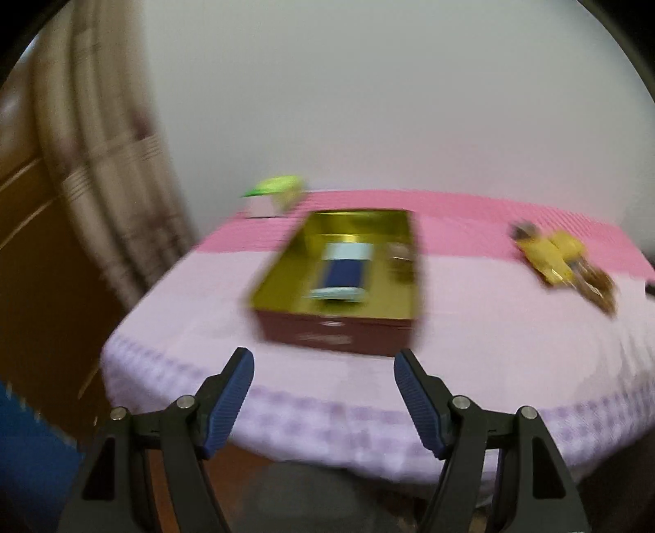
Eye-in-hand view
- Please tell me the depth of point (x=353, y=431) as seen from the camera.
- roughly 181 mm
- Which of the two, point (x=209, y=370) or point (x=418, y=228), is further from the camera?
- point (x=418, y=228)
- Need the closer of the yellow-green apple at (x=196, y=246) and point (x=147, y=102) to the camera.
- I can't spot any yellow-green apple.
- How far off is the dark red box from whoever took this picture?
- roughly 228 mm
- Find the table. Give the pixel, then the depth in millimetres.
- (x=471, y=340), 234 mm
